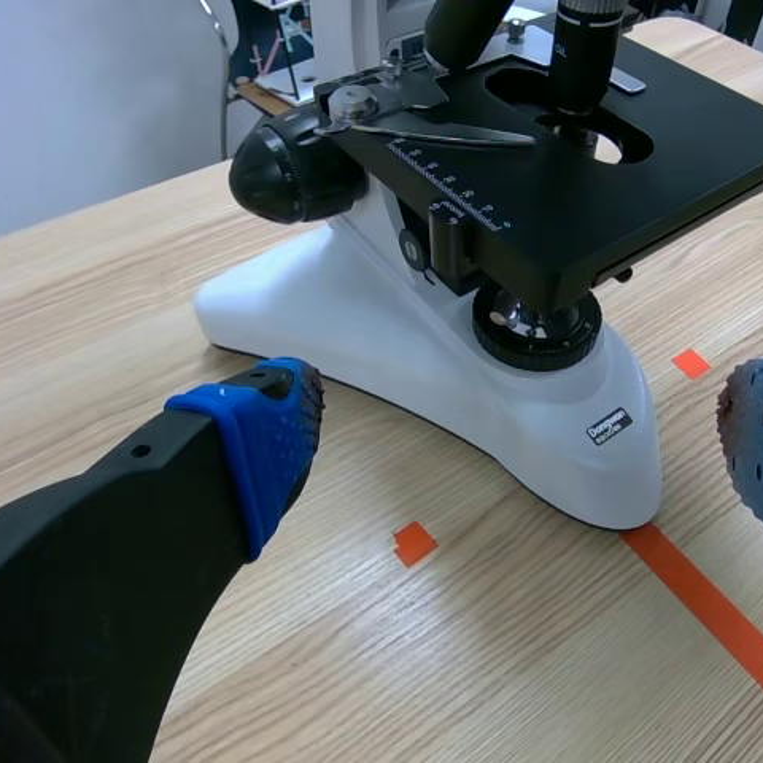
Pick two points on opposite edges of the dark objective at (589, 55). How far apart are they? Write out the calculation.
Actual size ~ 2.3 cm
Opposite edges: (552, 50), (615, 60)
Apparent size = sqrt((615 - 552)**2 + (60 - 50)**2) = 64 px
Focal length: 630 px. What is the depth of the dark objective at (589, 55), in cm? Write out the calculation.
Depth = focal length * actual size / apparent size = 630 * 2.3 / 64 = 22.6 cm
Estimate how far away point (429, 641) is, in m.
0.294
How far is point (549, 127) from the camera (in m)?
0.250
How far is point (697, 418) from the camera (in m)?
0.379
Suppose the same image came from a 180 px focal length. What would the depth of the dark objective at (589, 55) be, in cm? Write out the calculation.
Depth = focal length * actual size / apparent size = 180 * 2.3 / 64 = 6.5 cm
